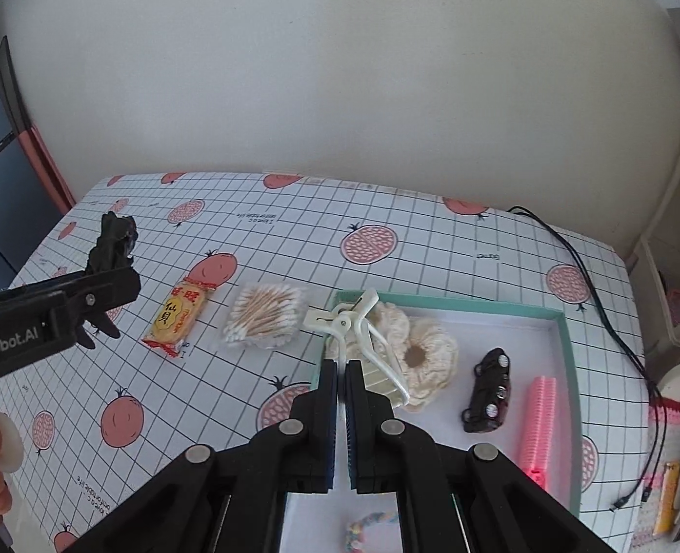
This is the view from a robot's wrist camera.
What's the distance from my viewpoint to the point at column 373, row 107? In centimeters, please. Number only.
40.9
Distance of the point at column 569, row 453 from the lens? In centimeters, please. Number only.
16.1
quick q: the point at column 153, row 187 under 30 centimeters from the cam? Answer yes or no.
No
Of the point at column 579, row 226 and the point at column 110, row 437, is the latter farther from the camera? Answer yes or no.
No
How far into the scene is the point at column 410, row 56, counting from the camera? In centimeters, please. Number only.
32.6
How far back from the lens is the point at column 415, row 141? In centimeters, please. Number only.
42.7
